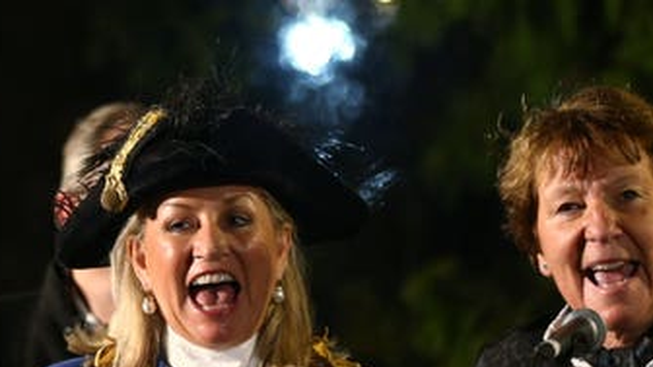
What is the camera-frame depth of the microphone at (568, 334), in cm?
689.2
